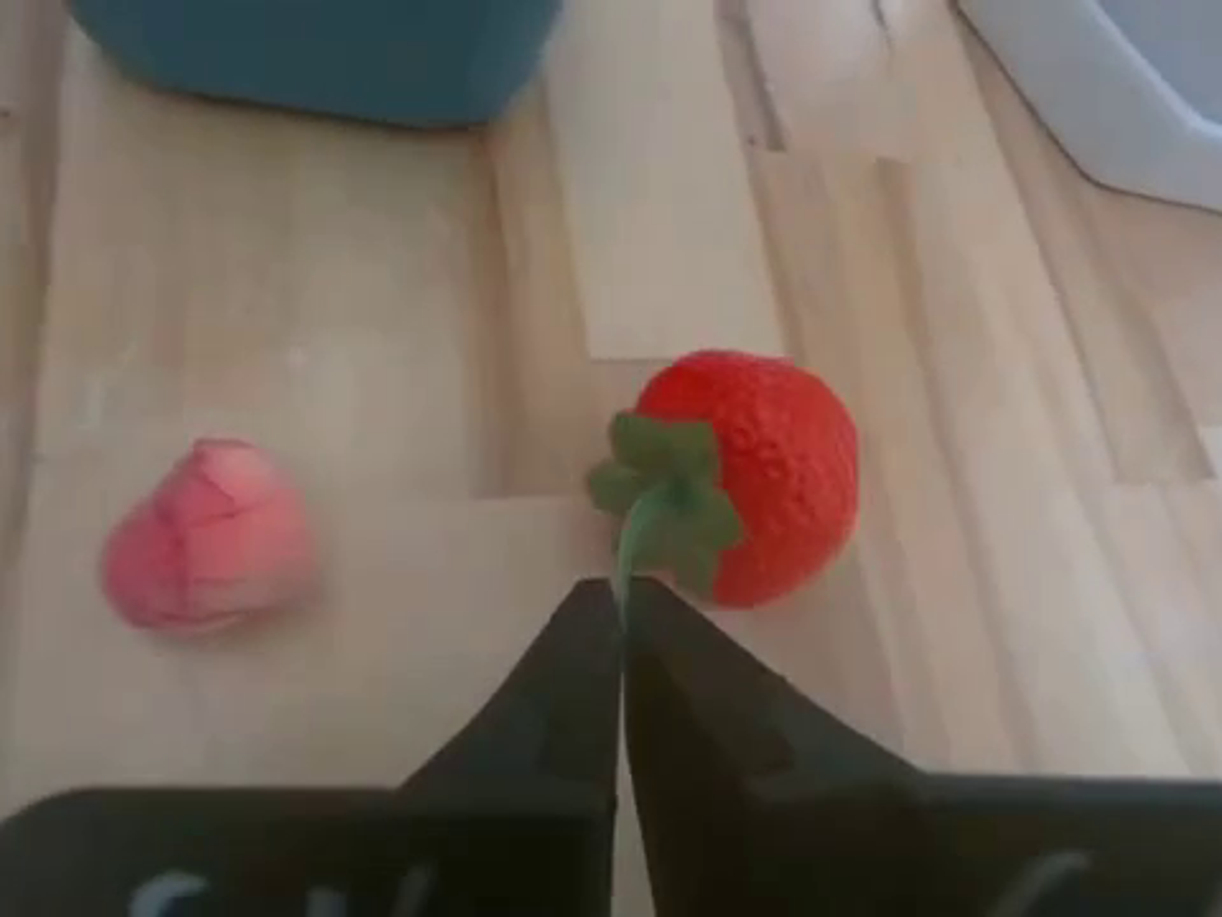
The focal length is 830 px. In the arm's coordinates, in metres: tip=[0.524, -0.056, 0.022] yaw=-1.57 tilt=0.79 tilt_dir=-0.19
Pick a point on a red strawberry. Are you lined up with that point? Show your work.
Red strawberry: at (759, 480)
Going straight down, the gripper lands at: (577, 646)
Gap right in the image ~ 0.020 m
Gap up in the image ~ 0.019 m
Image right, in the arm's axes = (cos(yaw), sin(yaw)) = (cos(-1.57), sin(-1.57)) = (0.001, -1.000)
Image up, in the arm's axes = (-sin(yaw), cos(yaw)) = (1.000, 0.001)
Move = gap right * image right + gap up * image up = 0.020 * (0.001, -1.000) + 0.019 * (1.000, 0.001) = (0.019, -0.020) m
Goal = tip + move = (0.524, -0.056) + (0.019, -0.020) = (0.543, -0.076) m
Distance to move = sqrt(0.019**2 + (-0.020)**2) = 0.028 m
Lined up (within 0.02 m)? 0.028 >= 0.02, so no
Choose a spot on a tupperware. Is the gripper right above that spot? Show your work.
Tupperware: at (322, 52)
Going straight down, the gripper lands at: (577, 646)
Gap right in the image ~ -0.048 m
Gap up in the image ~ 0.088 m
Image right, in the arm's axes = (cos(yaw), sin(yaw)) = (cos(-1.57), sin(-1.57)) = (0.001, -1.000)
Image up, in the arm's axes = (-sin(yaw), cos(yaw)) = (1.000, 0.001)
Move = gap right * image right + gap up * image up = -0.048 * (0.001, -1.000) + 0.088 * (1.000, 0.001) = (0.088, 0.048) m
Goal = tip + move = (0.524, -0.056) + (0.088, 0.048) = (0.612, -0.008) m
Distance to move = sqrt(0.088**2 + 0.048**2) = 0.100 m
Lined up (within 0.02 m)? 0.100 >= 0.02, so no
